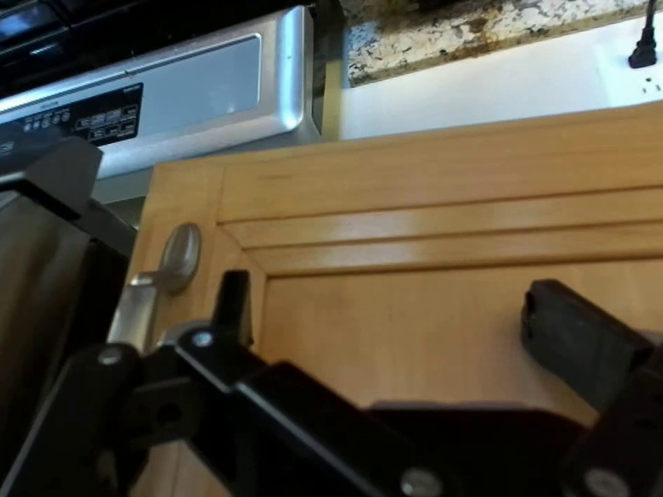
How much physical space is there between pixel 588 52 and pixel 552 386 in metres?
0.587

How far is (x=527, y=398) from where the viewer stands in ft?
0.535

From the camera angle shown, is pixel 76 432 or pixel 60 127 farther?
pixel 60 127

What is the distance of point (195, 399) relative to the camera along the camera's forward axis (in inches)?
4.42

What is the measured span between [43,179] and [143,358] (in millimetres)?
135

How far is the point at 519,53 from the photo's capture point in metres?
0.661

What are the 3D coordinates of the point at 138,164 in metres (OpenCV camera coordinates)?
(-0.231, -0.100, 0.600)

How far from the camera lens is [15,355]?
0.182 m

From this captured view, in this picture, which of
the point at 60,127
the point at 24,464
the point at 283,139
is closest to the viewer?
the point at 24,464

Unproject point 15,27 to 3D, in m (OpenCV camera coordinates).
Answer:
(-0.475, -0.333, 0.745)

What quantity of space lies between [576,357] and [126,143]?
1.920ft

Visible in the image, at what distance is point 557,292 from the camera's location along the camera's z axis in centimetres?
15.0

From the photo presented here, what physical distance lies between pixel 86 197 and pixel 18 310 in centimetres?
6.2

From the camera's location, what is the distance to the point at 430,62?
2.274 ft

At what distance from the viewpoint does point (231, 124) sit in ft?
1.840

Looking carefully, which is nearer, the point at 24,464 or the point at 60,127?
the point at 24,464

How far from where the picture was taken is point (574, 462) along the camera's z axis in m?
0.076

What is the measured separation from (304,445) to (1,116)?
32.47 inches

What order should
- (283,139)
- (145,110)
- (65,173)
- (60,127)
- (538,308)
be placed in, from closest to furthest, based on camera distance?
(538,308), (65,173), (283,139), (145,110), (60,127)

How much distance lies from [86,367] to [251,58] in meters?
0.543

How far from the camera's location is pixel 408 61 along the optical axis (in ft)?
2.288

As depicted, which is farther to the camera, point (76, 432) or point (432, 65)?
point (432, 65)

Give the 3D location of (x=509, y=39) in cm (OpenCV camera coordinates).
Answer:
(22.1, -26.2, 66.2)
